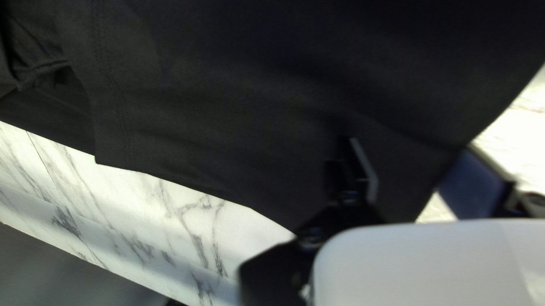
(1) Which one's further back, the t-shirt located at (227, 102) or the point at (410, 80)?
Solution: the t-shirt located at (227, 102)
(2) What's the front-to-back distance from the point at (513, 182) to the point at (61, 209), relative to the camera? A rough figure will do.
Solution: 27 centimetres
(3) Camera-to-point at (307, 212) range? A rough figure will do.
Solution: 22 centimetres
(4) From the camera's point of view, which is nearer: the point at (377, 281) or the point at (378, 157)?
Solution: the point at (377, 281)
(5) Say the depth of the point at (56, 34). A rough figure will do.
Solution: 17 centimetres
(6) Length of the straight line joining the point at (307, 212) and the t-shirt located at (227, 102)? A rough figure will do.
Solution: 10 centimetres
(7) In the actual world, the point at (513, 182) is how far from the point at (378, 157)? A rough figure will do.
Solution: 6 centimetres
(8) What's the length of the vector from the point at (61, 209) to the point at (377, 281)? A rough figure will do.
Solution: 44 centimetres
